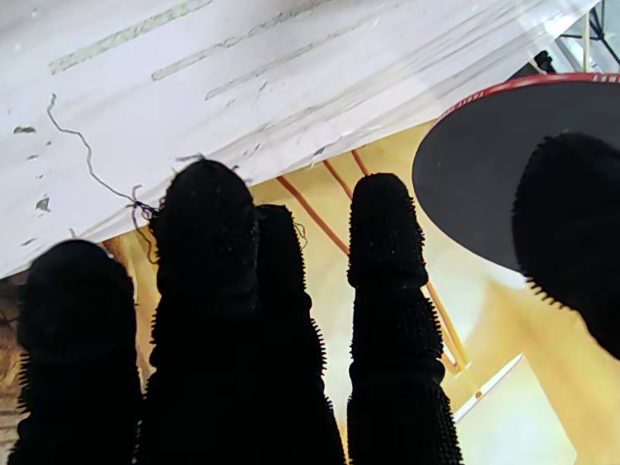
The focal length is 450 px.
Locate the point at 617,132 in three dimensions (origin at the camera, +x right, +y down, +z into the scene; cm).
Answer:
(12.2, -4.0, 18.6)

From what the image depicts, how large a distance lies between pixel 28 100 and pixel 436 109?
650 mm

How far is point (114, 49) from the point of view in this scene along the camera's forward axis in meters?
0.229

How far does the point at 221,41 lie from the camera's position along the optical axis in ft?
0.898

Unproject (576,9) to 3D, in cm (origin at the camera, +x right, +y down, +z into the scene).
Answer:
(39.1, -32.8, 68.9)

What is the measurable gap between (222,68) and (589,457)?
755 mm

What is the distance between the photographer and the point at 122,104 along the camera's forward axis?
27.2cm

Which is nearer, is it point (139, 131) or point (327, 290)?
point (139, 131)

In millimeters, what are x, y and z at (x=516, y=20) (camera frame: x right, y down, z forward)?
(252, -260, 572)

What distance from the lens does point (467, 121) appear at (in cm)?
21.0

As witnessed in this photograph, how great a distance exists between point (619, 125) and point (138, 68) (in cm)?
23.5

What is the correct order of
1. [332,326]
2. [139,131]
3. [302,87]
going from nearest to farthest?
[139,131]
[302,87]
[332,326]

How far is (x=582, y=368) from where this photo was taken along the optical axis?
760 mm

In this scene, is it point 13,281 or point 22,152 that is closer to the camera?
point 22,152

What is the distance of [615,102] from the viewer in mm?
177

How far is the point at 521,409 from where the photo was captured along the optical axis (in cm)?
66.3

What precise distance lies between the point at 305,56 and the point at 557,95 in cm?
21.1

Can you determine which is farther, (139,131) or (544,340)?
(544,340)

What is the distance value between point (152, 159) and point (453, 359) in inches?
19.91

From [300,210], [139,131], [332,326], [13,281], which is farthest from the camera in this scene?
[300,210]

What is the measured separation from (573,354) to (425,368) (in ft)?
2.576

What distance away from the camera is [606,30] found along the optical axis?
304.0 cm

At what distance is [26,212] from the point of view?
1.038 feet
